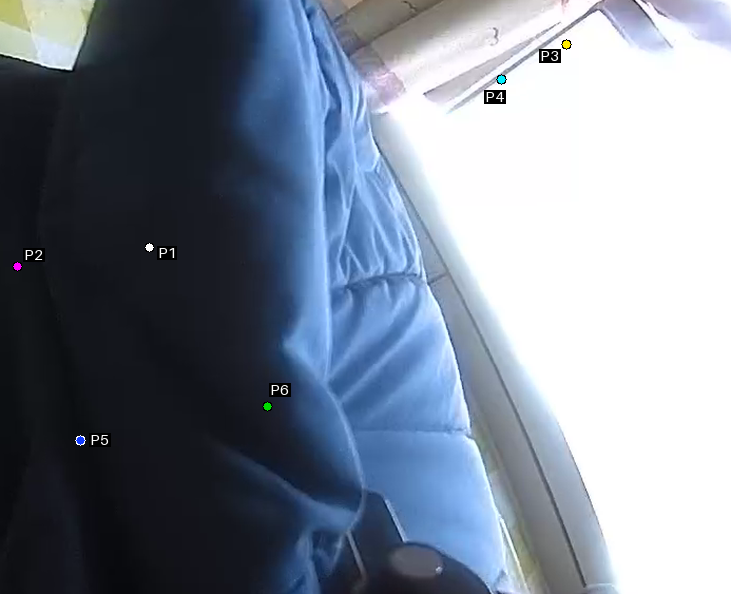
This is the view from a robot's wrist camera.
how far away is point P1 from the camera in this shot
3.0 inches.
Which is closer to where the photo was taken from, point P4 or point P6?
Point P6.
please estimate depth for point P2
3.3 inches.
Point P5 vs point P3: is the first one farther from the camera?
Nope.
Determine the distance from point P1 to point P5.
1.1 inches.
